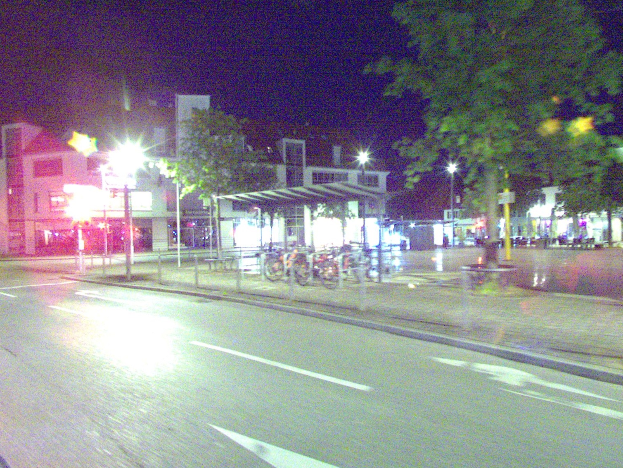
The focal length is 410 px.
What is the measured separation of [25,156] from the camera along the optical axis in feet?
135

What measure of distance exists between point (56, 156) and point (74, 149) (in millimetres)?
2256

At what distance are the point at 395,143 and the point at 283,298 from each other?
4665 mm

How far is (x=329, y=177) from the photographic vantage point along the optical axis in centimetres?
5674

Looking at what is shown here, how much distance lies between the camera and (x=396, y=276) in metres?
12.4

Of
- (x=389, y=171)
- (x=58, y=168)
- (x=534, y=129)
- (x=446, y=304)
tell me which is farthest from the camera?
(x=389, y=171)

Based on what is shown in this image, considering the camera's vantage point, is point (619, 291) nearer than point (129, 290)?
Yes

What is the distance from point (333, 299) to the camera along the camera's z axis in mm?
8861

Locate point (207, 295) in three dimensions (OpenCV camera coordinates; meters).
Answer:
(-2.64, 1.52, 10.36)

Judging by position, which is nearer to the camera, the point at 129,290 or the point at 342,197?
the point at 342,197

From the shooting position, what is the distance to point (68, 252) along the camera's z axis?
4050cm

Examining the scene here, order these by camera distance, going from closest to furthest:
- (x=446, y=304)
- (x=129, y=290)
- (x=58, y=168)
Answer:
(x=446, y=304) < (x=129, y=290) < (x=58, y=168)

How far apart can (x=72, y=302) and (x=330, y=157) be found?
162 ft

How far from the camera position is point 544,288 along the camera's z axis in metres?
9.33

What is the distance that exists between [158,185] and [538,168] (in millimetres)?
40945

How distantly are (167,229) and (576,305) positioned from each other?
4294 centimetres

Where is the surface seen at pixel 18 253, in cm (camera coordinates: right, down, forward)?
(-3084, 200, 4259)

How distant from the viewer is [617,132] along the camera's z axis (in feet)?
23.9

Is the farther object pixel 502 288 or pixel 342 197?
pixel 342 197

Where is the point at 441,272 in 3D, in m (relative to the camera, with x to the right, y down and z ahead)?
(4.26, 1.23, 13.65)

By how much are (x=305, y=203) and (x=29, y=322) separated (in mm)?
7564

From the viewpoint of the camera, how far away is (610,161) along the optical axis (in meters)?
7.51

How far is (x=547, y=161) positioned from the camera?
32.3 ft
